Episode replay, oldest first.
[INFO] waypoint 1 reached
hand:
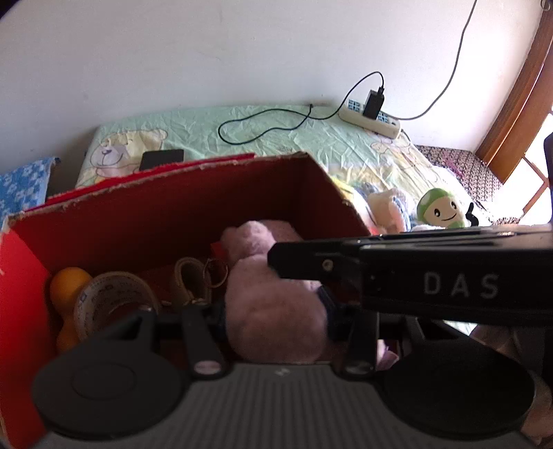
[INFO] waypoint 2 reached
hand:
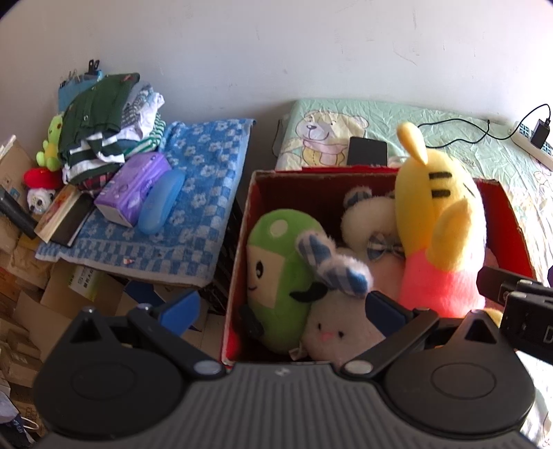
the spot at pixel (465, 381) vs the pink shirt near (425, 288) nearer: The spot at pixel (465, 381).
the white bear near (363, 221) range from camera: 0.231 metres.
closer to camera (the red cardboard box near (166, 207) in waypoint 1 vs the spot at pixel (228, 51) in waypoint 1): The red cardboard box near (166, 207) in waypoint 1.
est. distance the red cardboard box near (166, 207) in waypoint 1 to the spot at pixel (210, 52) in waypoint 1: 0.415 metres.
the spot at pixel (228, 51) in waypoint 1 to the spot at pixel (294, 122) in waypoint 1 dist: 0.219 metres.
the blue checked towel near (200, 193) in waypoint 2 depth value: 0.450 metres.
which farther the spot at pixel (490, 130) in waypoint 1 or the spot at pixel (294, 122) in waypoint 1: The spot at pixel (490, 130) in waypoint 1.
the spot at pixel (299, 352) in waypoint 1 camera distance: 0.107 metres.
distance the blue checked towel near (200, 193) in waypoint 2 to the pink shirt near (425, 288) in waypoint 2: 0.404 metres.
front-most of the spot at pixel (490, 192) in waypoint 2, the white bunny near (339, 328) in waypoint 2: The white bunny near (339, 328) in waypoint 2.
